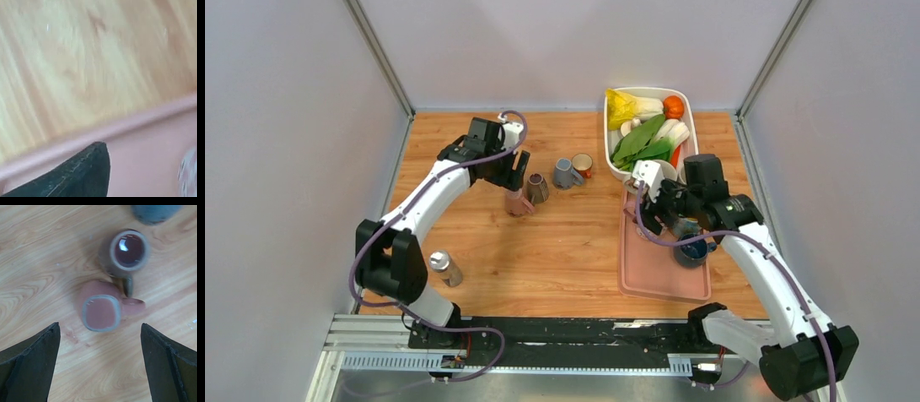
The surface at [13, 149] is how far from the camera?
Approx. 34.9 cm.
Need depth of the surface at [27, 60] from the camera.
Approx. 35.3 cm.
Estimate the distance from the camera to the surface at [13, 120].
Approx. 35.1 cm.
